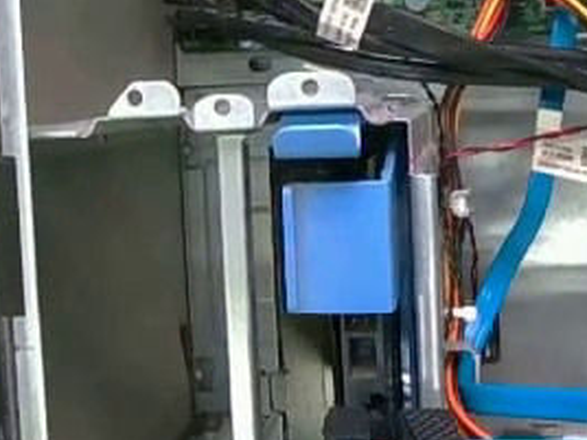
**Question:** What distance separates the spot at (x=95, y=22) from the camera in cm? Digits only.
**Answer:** 25.0

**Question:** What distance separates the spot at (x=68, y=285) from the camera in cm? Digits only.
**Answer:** 23.7

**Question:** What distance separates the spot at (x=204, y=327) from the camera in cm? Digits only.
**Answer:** 34.3

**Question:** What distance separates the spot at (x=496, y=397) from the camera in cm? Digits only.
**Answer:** 23.2

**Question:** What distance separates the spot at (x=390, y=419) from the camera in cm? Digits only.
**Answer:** 17.0

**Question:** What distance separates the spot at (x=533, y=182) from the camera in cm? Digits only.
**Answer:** 25.6

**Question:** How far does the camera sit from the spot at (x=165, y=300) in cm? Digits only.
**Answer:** 31.5

